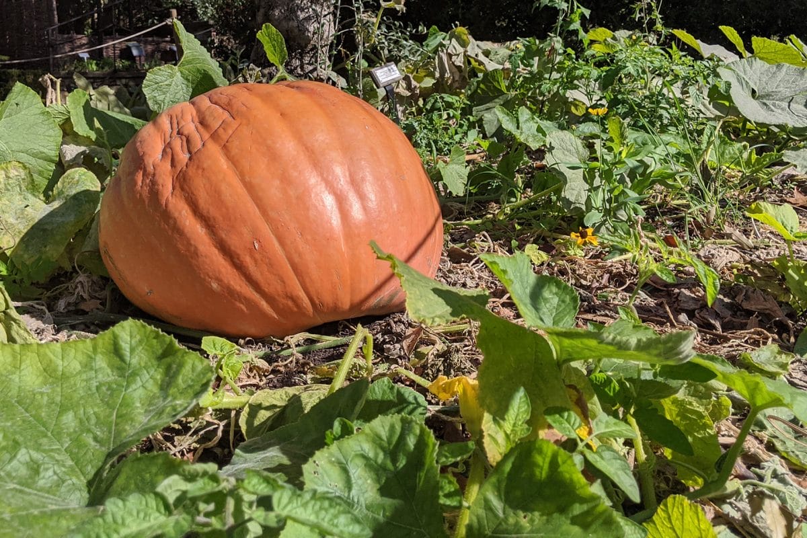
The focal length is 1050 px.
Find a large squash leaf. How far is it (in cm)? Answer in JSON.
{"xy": [182, 74], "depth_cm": 251.9}
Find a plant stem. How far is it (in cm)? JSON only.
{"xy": [643, 468], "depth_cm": 150.1}
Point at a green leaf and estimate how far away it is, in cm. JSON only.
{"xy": [317, 425], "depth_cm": 151.4}
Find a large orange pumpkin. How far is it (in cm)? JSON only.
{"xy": [266, 210], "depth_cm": 192.2}
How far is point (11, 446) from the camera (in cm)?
135.2
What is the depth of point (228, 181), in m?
1.93
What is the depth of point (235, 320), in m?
2.00
